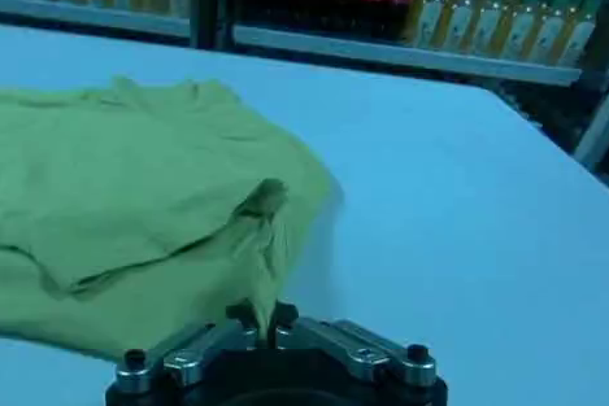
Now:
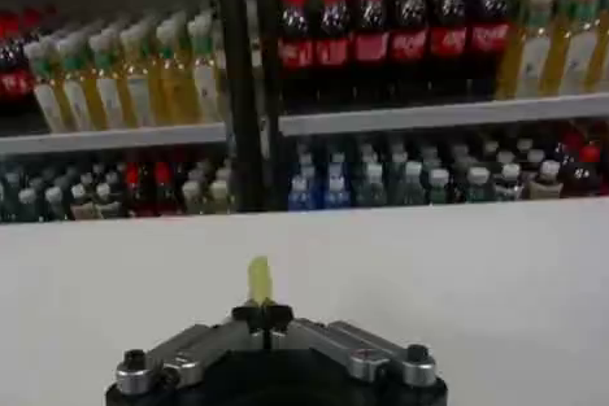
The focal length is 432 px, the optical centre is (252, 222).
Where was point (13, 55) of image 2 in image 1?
out of view
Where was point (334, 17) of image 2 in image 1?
out of view
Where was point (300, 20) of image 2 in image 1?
out of view
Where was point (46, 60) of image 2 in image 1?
out of view
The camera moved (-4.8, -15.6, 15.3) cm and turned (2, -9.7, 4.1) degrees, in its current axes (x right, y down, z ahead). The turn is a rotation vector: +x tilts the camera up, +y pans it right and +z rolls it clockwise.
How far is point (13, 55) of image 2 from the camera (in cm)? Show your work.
In image 1: out of view, so can't triangulate
Depth by eye ~ 91.2 cm
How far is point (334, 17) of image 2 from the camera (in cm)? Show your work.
In image 1: out of view, so can't triangulate
Depth by eye ~ 80.3 cm
